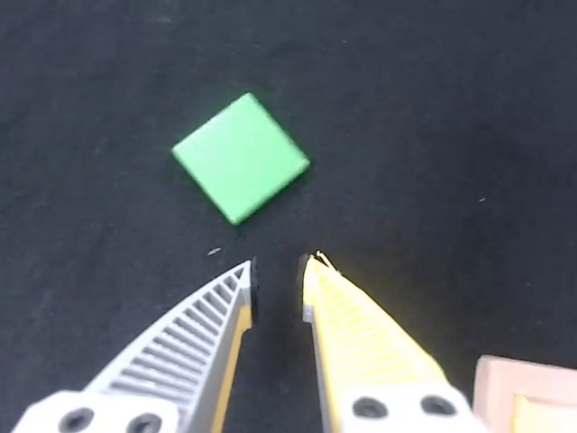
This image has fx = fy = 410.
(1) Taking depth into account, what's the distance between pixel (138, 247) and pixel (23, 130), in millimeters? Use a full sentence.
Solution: Pixel (138, 247) and pixel (23, 130) are 57 mm apart.
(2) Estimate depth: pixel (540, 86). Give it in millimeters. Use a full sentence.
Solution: Pixel (540, 86) sits 162 mm from the camera.
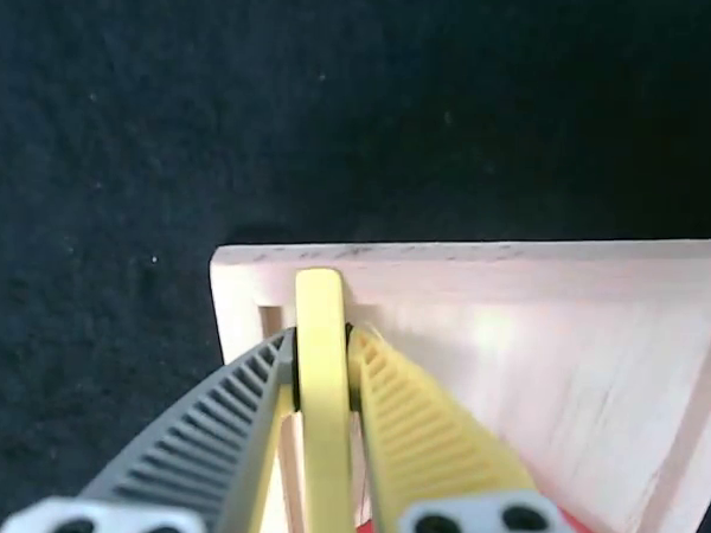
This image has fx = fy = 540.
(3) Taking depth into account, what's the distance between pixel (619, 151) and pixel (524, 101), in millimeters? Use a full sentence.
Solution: Pixel (619, 151) and pixel (524, 101) are 21 mm apart.
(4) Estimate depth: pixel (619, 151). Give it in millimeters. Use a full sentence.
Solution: Pixel (619, 151) sits 103 mm from the camera.
